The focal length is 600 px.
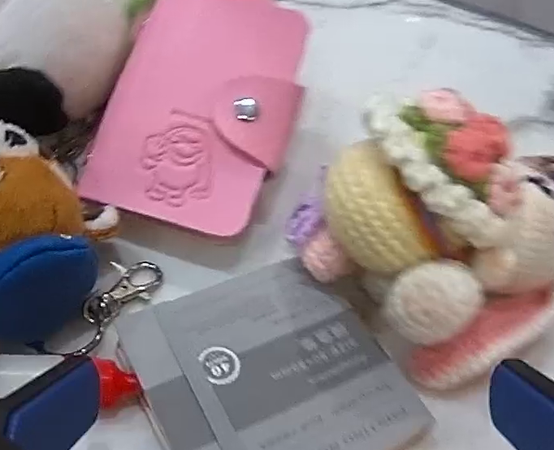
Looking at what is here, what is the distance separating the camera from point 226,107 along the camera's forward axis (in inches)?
9.35

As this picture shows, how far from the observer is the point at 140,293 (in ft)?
0.74

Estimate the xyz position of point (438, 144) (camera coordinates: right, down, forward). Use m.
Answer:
(0.049, -0.024, 0.180)

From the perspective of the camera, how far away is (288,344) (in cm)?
20.3

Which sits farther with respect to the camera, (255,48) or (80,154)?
(80,154)

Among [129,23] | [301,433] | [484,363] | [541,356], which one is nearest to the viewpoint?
[301,433]

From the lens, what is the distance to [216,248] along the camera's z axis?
24.8 cm

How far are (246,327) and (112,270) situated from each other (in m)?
0.06

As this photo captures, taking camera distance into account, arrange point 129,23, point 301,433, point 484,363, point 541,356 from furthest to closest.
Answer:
point 129,23, point 541,356, point 484,363, point 301,433

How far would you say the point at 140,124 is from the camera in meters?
0.24

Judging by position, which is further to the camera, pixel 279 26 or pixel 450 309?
pixel 279 26

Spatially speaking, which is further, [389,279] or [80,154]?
[80,154]

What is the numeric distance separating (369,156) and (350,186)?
0.01 metres

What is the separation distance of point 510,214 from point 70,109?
18.5cm

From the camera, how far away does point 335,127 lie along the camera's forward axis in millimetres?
310

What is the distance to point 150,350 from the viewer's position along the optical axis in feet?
0.64

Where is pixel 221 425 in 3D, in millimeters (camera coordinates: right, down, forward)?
(-17, 61, 179)

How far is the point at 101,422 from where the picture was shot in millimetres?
191

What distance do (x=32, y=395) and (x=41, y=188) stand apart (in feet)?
0.33

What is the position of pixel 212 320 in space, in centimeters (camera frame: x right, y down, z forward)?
(-2.2, 3.2, 20.5)

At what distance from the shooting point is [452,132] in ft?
0.59

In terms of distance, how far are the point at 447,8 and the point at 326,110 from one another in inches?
7.12

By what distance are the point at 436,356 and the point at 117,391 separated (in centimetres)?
11.0
